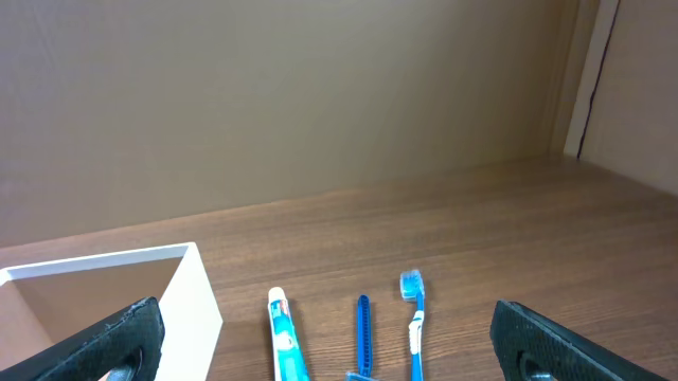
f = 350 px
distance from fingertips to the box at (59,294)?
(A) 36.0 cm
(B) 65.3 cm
A

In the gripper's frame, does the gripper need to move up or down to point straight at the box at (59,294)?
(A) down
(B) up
A

